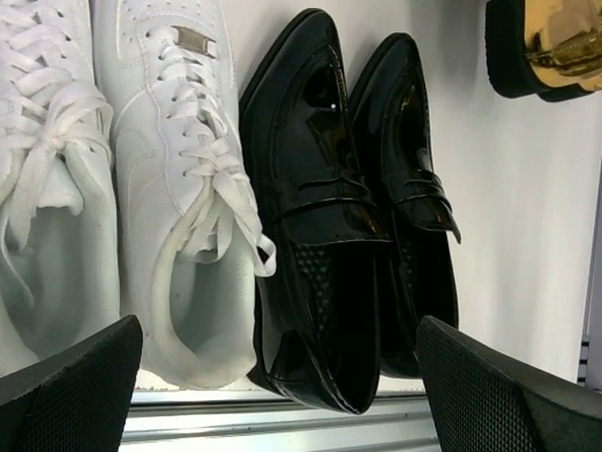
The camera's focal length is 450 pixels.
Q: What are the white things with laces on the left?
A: They are a pair of white sneakers.
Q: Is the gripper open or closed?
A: It is open.
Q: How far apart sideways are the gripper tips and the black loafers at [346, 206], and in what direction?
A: The horizontal offset in the image from the tool tip to the black loafers at [346, 206] is 4.4 centimeters right.
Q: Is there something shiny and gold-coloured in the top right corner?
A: Yes, there is.
